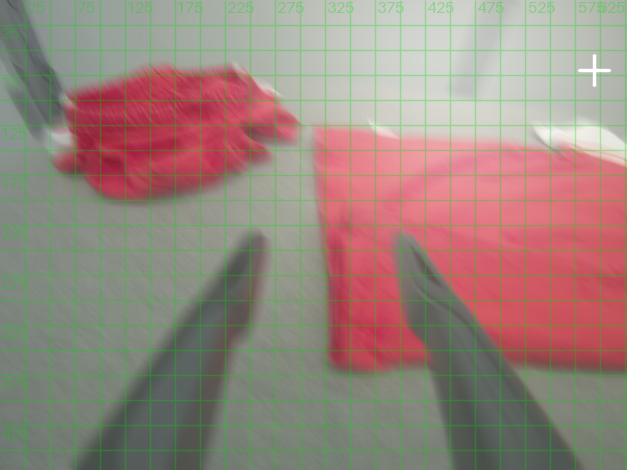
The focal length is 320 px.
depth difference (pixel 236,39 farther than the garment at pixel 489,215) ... 44.1 centimeters.
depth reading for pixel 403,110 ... 39.0 centimeters.
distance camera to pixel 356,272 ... 19.9 centimeters.
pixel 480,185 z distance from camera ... 28.1 centimeters.
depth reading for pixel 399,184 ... 26.7 centimeters.
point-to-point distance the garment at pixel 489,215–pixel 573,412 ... 14.3 centimeters.
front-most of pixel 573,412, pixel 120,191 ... Pixel 573,412.
